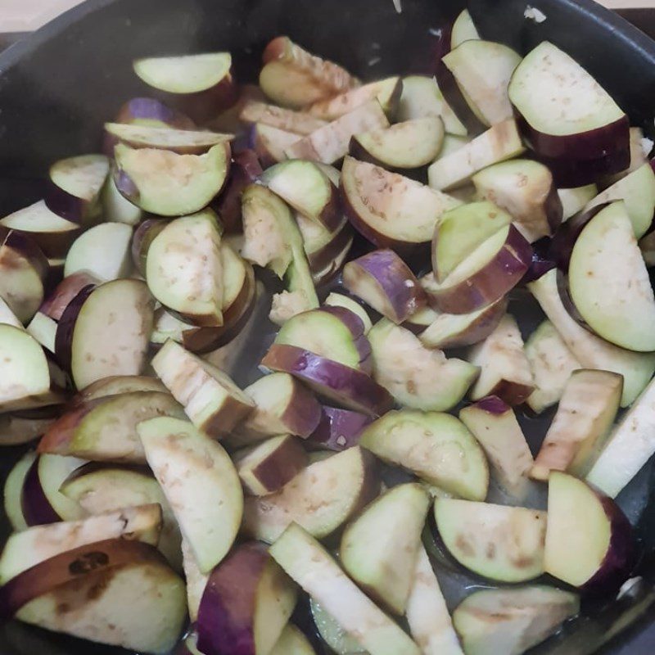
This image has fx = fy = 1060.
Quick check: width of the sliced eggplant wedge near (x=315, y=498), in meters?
0.028 meters

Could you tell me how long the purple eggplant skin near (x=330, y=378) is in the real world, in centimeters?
5.5 centimeters

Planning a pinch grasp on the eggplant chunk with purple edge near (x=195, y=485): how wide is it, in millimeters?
28 millimeters

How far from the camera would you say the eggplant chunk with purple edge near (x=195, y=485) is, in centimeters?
40.2 centimeters

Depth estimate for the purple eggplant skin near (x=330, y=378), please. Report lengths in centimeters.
42.4 centimeters

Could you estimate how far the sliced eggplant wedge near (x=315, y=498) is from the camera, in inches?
16.7 inches

